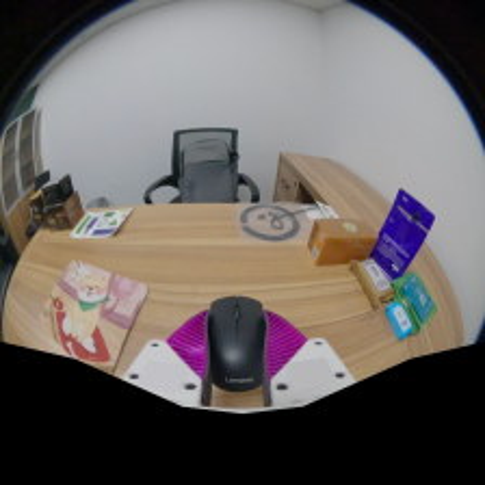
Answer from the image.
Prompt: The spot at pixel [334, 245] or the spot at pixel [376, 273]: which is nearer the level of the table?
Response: spot at pixel [376, 273]

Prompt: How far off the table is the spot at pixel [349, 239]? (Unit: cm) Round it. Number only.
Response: 7

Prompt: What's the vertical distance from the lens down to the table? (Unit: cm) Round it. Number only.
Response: 28

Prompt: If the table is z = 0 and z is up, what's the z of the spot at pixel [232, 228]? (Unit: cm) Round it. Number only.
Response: 0

